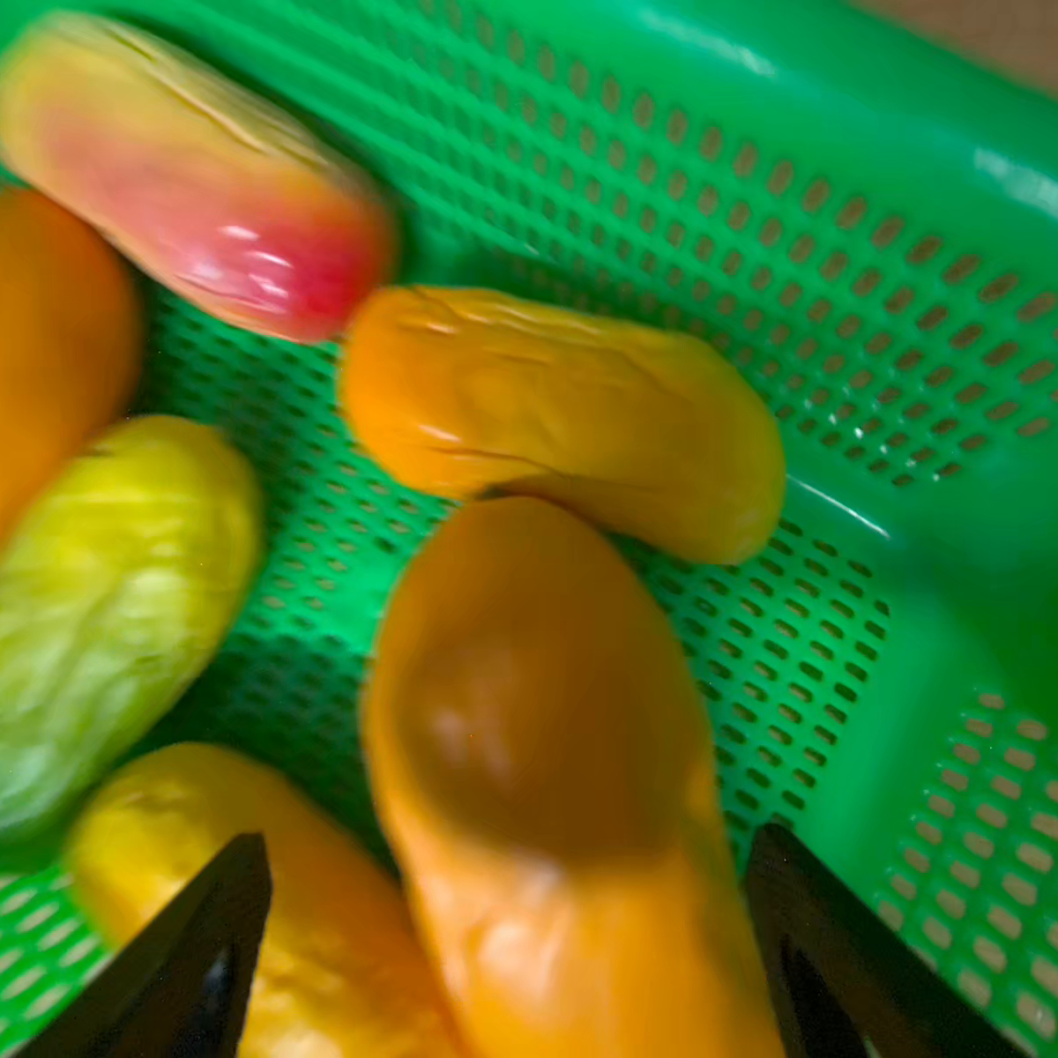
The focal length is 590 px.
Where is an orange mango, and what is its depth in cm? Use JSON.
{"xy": [532, 714], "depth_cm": 11.2}
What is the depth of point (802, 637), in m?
0.173
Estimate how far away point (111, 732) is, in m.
0.148
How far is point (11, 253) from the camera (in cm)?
16.0
